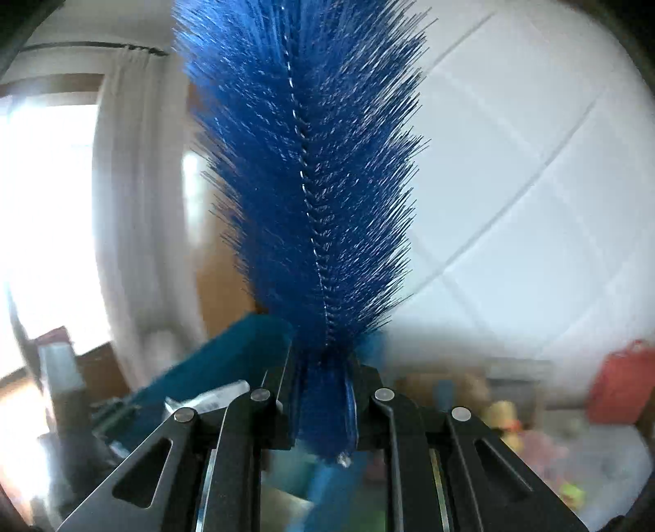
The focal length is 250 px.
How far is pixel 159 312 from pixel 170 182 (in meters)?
0.73

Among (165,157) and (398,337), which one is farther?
(165,157)

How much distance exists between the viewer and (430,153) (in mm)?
569

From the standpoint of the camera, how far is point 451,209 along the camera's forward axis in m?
0.58

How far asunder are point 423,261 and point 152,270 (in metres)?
1.39

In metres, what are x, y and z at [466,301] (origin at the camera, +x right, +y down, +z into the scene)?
(0.398, 0.065, 0.618)

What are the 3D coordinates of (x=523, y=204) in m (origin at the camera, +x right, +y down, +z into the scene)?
(0.521, -0.191, 0.483)

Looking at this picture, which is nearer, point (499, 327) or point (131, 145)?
point (499, 327)

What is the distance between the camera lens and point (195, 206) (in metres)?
0.82

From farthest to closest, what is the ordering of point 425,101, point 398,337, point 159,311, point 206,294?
1. point 159,311
2. point 206,294
3. point 398,337
4. point 425,101

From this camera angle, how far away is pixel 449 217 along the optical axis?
1.944ft

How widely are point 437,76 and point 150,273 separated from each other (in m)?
1.60

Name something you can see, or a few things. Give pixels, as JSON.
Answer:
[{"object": "curtained window", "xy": [61, 205]}, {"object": "twisted wire core", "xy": [304, 185]}, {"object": "bin", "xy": [229, 356]}, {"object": "red container", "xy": [622, 381]}]

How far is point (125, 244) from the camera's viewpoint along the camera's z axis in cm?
102.9

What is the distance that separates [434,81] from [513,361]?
78.9 centimetres

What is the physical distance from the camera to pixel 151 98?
92.4 cm

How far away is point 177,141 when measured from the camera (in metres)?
1.02

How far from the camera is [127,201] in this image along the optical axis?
1004 mm
